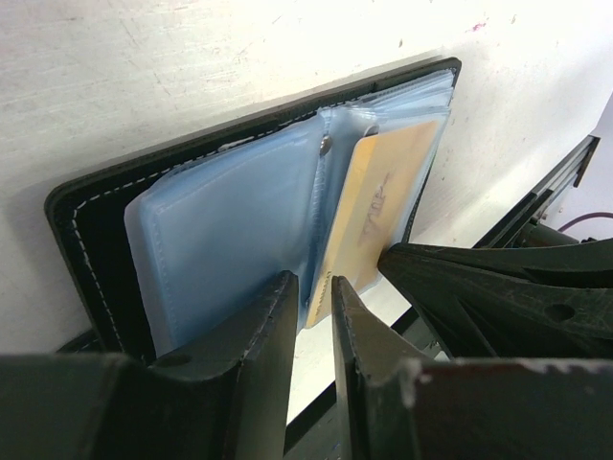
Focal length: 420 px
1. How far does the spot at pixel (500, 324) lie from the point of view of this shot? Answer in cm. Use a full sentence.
From the viewpoint of this photo, the spot at pixel (500, 324) is 16.3 centimetres away.
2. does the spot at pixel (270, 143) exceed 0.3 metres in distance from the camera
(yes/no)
no
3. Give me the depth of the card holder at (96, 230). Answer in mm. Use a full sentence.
Along the camera's viewing axis, the card holder at (96, 230) is 88 millimetres out.
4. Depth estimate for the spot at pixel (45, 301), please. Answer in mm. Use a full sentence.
Measured from the camera, the spot at pixel (45, 301) is 94 millimetres away.
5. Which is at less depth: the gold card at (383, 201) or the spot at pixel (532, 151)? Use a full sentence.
Between the gold card at (383, 201) and the spot at pixel (532, 151), the one more in the foreground is the gold card at (383, 201).
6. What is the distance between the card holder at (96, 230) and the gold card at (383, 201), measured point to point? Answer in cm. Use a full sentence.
The distance separating the card holder at (96, 230) and the gold card at (383, 201) is roughly 11.0 centimetres.
